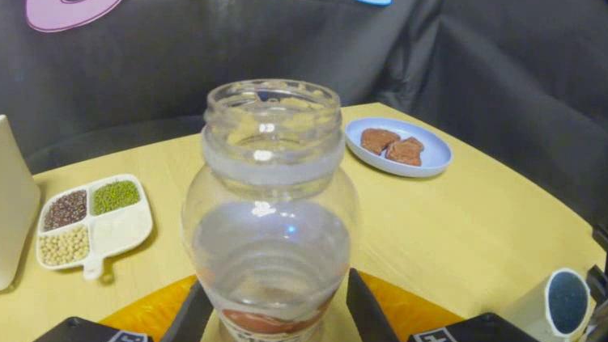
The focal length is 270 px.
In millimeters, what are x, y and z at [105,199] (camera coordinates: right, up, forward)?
(-226, -36, 241)

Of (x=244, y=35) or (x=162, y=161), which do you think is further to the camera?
(x=244, y=35)

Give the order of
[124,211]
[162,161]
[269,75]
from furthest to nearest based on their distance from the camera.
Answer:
[269,75] > [162,161] > [124,211]

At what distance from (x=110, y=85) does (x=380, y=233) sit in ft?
1.863

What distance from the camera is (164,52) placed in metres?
0.435

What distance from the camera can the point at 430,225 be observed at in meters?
0.317

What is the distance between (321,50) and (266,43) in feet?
0.528

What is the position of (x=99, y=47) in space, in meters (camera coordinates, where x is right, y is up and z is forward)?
(-0.391, 0.284, 0.345)

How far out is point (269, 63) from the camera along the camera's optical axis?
0.585 m

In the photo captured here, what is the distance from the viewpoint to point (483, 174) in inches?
18.61

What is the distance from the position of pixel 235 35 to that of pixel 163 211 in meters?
0.459

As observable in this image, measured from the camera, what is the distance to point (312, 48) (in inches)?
24.50

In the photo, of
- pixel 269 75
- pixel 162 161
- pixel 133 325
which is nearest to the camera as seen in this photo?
pixel 133 325

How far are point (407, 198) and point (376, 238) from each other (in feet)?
0.383

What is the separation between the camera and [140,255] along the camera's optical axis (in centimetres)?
21.1

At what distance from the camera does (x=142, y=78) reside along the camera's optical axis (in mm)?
440

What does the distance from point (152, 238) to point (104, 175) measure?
0.165 meters

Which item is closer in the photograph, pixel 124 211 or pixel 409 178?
pixel 124 211

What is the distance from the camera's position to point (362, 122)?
54.1cm

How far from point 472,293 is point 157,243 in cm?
33.6

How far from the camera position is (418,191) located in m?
0.391

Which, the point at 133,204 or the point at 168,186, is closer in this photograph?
the point at 133,204

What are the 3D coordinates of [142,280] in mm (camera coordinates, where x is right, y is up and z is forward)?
(-146, -114, 189)
